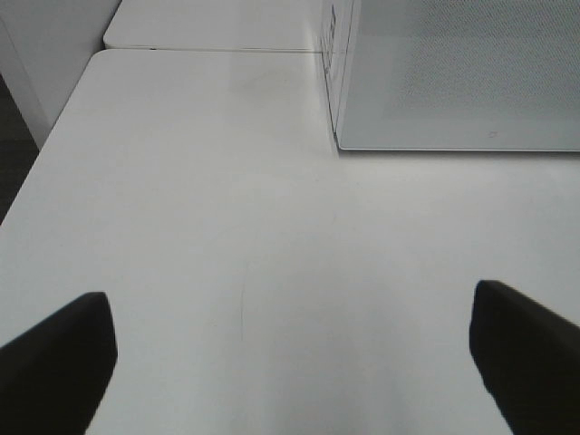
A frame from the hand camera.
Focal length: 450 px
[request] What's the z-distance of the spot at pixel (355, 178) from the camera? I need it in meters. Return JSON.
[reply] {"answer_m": 0.520}
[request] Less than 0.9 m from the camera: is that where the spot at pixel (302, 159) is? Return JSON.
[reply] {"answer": true}
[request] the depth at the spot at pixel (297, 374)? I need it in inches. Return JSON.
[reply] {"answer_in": 14.3}
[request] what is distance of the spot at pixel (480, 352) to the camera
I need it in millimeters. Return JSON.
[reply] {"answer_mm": 117}
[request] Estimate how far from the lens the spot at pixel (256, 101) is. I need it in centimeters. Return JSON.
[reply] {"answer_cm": 61.8}
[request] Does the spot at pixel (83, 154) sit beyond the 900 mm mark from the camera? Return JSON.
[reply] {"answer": false}
